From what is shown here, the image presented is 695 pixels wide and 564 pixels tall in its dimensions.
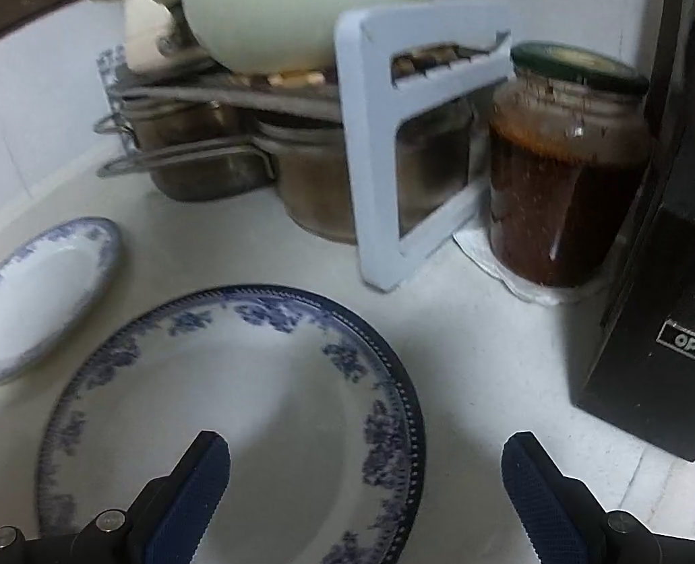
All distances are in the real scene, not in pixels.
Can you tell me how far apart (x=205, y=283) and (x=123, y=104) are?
0.21 metres

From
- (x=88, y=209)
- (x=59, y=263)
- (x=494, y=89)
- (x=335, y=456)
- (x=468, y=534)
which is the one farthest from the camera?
(x=88, y=209)

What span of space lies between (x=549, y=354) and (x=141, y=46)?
0.39 metres

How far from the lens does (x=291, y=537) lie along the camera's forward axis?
150mm

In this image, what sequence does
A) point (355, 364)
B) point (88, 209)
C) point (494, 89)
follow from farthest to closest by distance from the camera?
point (88, 209)
point (494, 89)
point (355, 364)

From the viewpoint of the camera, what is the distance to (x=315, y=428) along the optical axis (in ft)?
0.62

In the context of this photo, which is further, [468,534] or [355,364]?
[355,364]

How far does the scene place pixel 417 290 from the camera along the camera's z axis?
0.26 meters

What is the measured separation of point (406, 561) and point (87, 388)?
0.659 ft

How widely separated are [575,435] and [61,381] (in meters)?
0.31

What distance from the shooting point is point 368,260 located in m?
0.22

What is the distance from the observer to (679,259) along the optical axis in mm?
117

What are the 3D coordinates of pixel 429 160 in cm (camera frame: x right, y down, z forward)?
(5.0, -7.7, 25.0)

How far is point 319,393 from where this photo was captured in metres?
0.20

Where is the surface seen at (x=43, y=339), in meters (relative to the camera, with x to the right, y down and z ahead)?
(-0.231, 0.037, 0.250)

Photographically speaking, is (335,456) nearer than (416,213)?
Yes

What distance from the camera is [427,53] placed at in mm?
213

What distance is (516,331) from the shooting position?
0.732 ft

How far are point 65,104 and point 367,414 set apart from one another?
0.46 metres

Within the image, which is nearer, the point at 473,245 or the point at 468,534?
the point at 468,534

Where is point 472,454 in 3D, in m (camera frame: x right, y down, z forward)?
(0.058, 0.079, 0.173)

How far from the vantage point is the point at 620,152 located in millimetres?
170

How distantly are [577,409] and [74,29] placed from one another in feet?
1.85
